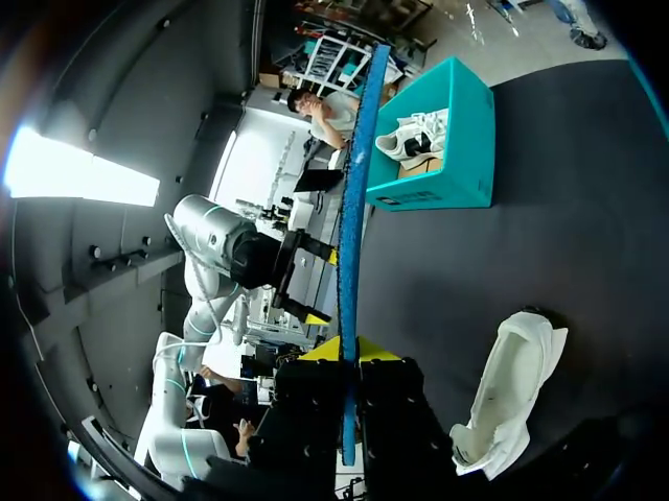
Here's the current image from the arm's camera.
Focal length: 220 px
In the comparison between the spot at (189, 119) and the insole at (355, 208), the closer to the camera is the insole at (355, 208).
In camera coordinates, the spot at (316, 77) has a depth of 2.81 meters.
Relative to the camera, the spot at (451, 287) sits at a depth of 0.39 meters.
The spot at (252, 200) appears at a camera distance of 4.15 meters.
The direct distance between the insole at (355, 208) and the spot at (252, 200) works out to 4.71 meters.
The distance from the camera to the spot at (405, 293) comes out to 0.52 meters.
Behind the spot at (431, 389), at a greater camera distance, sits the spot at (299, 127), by 3.84 meters.
